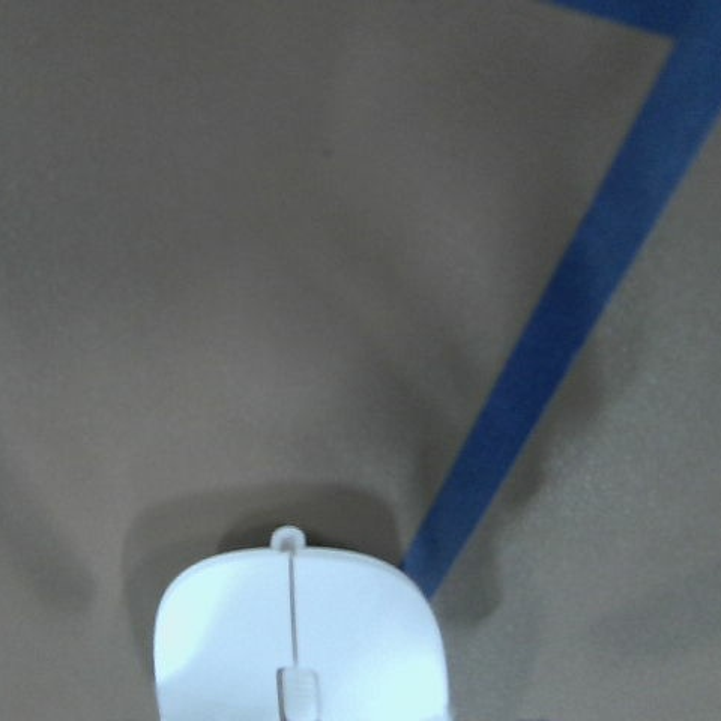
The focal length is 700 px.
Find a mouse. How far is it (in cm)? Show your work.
Location: (293, 630)
Edge pixels: (155, 623), (436, 623)
Span in the image = 436 − 155 = 281 px
True span ≈ 5.2 cm
Distance = focal length × true span / span in the image = 700 × 5.2 / 281 = 13.0 cm
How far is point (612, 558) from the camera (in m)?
0.135
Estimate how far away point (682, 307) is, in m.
0.104
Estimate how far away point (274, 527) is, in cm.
13.4
